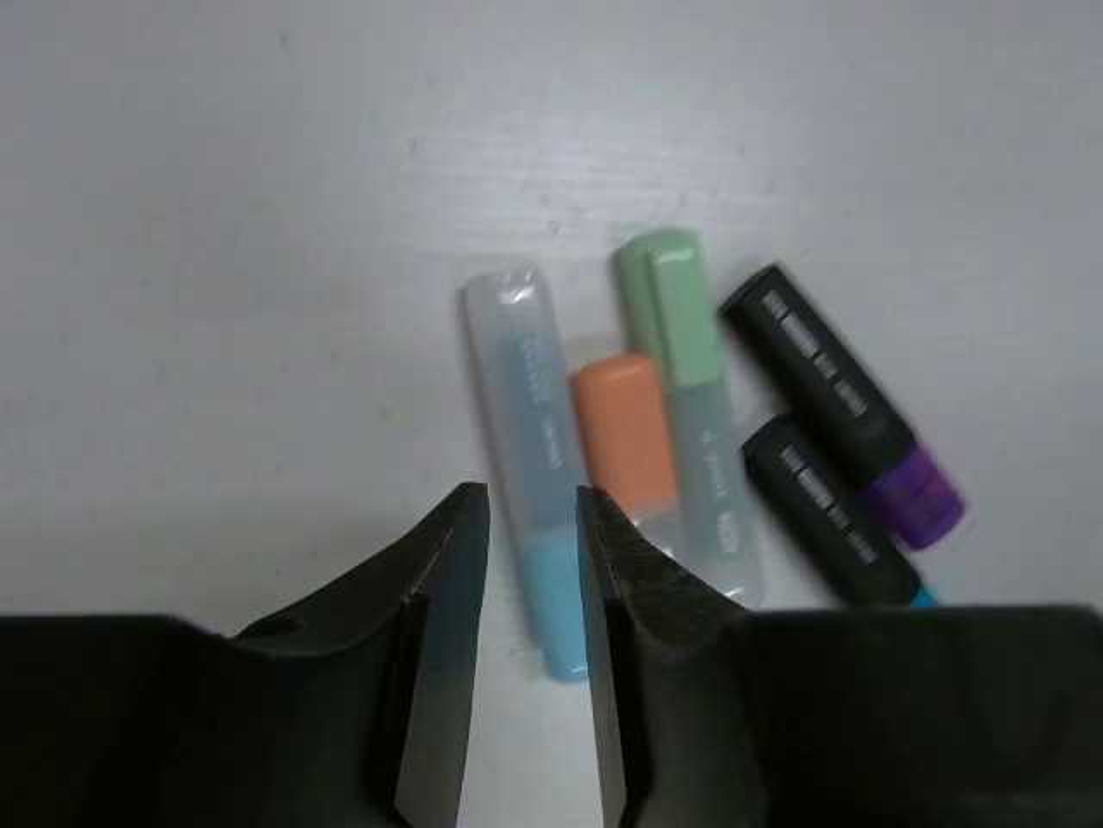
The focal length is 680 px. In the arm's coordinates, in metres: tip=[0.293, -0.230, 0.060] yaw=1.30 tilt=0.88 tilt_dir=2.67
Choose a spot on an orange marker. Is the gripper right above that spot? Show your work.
Orange marker: pixel (617, 388)
Going straight down, the gripper lands at: (498, 476)
Gap right in the image ≈ 0.033 m
Gap up in the image ≈ 0.025 m
Image right, in the arm's axes = (cos(yaw), sin(yaw)) = (cos(1.30), sin(1.30)) = (0.267, 0.964)
Image up, in the arm's axes = (-sin(yaw), cos(yaw)) = (-0.964, 0.267)
Move = gap right * image right + gap up * image up = 0.033 * (0.267, 0.964) + 0.025 * (-0.964, 0.267) = (-0.015, 0.038) m
Target = tip + move = (0.293, -0.230) + (-0.015, 0.038) = (0.278, -0.192) m
Distance to move = sqrt((-0.015)^2 + 0.038^2) = 0.041 m
Lined up (within 0.02 m)? 0.041 >= 0.02, so no
